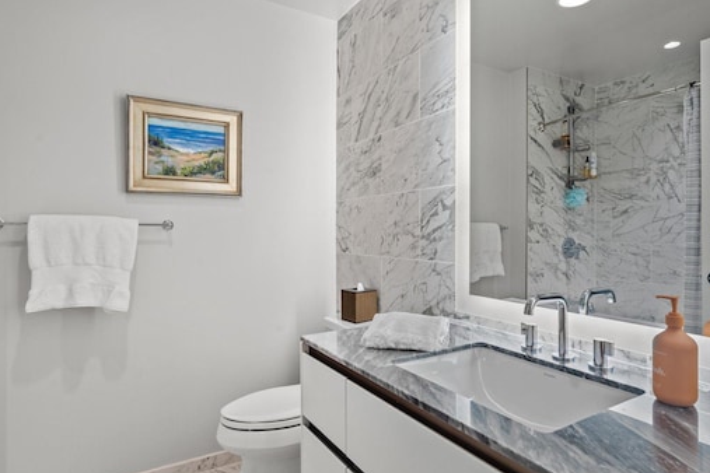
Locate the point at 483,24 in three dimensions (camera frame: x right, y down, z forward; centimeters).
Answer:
(47, -77, 158)

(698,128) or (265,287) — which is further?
(265,287)

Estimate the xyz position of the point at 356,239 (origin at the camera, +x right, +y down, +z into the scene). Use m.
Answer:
(0.01, 0.02, 2.32)

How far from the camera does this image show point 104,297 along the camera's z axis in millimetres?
1918

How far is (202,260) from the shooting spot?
7.24 ft

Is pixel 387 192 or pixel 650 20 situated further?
pixel 387 192

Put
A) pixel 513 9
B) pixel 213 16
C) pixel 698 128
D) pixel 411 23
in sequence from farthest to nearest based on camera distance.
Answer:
pixel 213 16 > pixel 411 23 > pixel 513 9 > pixel 698 128

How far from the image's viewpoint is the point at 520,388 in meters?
1.16

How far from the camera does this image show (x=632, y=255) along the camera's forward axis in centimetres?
111

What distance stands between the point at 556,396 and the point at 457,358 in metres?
0.29

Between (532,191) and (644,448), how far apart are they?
91 cm

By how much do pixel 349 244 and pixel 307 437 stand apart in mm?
1153

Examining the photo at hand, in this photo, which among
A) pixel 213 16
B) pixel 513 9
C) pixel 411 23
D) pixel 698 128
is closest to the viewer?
pixel 698 128

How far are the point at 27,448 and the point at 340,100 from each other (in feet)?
7.18

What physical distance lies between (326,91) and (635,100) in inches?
69.0

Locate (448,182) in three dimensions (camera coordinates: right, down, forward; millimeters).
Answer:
(364, -208, 1675)

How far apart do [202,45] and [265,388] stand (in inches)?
70.9

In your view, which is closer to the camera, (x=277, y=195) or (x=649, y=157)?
(x=649, y=157)

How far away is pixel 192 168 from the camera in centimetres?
217

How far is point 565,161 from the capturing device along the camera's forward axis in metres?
1.32

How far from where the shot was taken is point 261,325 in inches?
92.8

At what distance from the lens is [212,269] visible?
2.23 metres

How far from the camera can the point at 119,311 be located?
1949 mm
